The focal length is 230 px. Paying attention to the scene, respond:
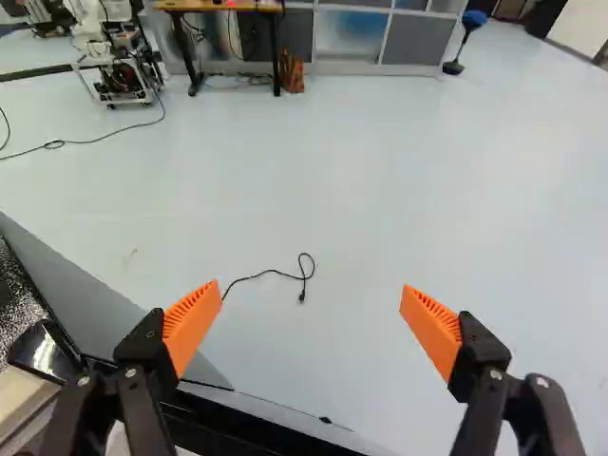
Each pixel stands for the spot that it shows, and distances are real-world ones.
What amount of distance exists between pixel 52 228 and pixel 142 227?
54.9 cm

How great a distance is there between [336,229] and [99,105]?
2731 mm

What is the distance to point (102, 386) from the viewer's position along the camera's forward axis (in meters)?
0.099

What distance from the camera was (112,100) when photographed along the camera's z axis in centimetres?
207.4

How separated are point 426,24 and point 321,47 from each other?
4.098 feet

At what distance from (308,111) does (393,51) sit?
1542 millimetres

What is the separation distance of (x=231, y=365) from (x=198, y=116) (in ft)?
7.306

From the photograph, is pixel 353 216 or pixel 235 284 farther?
pixel 353 216

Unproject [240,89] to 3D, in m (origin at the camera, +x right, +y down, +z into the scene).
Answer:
(-0.823, -1.711, 2.571)

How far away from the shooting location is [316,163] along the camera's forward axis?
1.816 meters

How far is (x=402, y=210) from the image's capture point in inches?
60.76

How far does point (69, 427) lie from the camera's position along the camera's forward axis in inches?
3.08

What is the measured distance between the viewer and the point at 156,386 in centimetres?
10.4

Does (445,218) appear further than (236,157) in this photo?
No

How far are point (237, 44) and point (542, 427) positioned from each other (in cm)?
344.9

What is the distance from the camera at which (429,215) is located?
1531 mm

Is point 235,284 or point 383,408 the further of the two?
point 235,284

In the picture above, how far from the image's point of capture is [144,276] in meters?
1.186

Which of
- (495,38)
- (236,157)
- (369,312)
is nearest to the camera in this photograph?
(369,312)

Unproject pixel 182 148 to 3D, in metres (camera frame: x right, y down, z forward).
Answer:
(-1.061, -0.741, 1.841)

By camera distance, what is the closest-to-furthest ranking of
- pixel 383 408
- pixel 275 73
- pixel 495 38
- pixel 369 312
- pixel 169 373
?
1. pixel 169 373
2. pixel 383 408
3. pixel 369 312
4. pixel 275 73
5. pixel 495 38

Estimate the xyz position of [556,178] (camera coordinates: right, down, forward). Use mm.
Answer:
(2026, -514, 1833)

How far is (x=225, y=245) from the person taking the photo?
4.326ft
